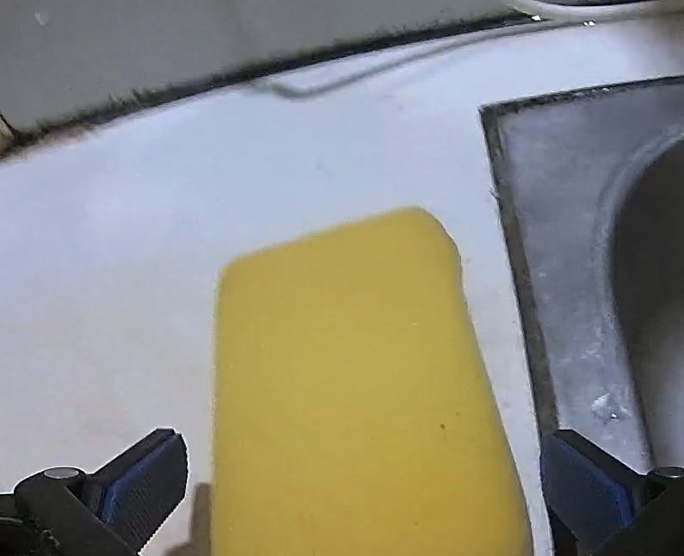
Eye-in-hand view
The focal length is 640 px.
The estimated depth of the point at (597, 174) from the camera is 22.5 centimeters.
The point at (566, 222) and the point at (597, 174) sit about 2.9 centimeters from each other.
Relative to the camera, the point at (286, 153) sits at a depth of 28.7 centimeters.
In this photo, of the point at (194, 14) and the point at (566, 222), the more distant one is the point at (194, 14).
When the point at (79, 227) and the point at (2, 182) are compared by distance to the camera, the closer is the point at (79, 227).
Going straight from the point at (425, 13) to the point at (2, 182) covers 27.7 centimeters.
